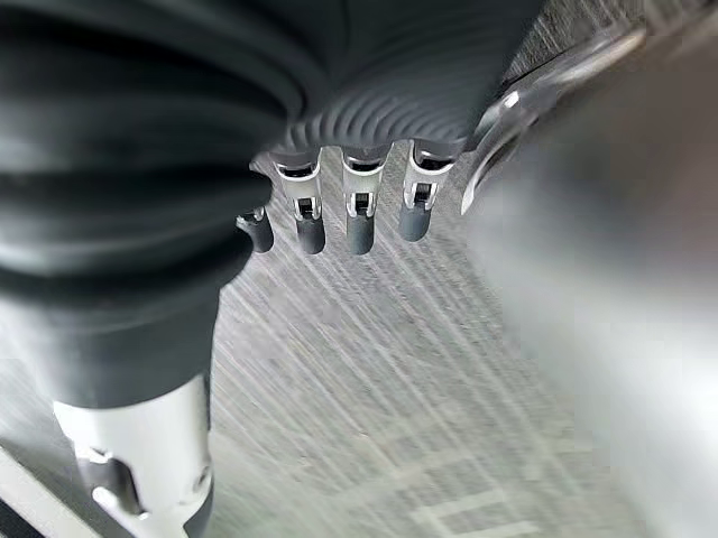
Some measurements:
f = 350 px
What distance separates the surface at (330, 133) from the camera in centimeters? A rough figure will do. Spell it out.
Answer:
nine centimetres
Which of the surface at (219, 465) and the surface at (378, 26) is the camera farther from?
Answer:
the surface at (219, 465)
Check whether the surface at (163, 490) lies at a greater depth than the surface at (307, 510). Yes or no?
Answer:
no
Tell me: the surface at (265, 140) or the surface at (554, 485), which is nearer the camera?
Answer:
the surface at (265, 140)
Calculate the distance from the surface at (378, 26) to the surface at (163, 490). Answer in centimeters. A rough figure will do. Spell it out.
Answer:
nine centimetres
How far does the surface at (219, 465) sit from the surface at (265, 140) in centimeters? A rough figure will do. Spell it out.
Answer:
one hundred twenty-three centimetres
